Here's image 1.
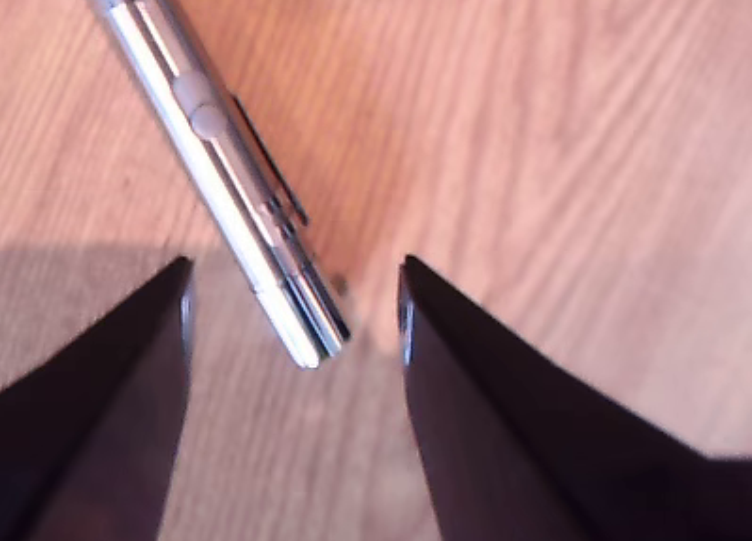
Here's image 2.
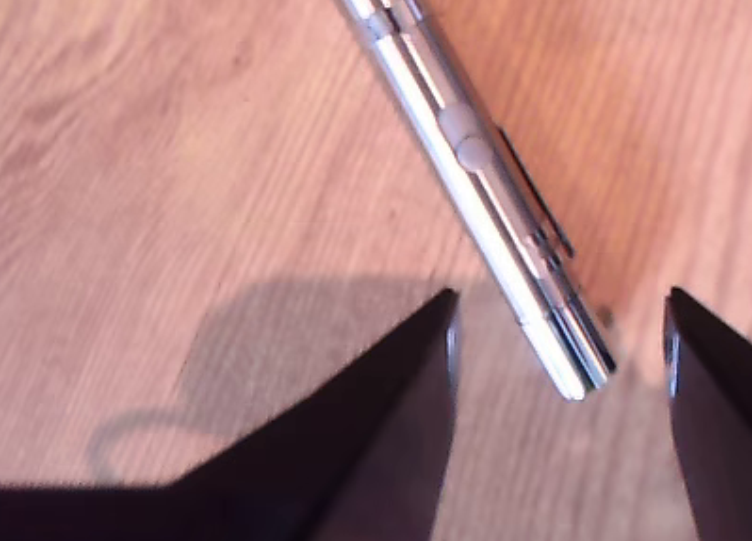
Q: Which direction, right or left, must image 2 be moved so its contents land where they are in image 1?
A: left
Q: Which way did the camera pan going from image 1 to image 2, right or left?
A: left
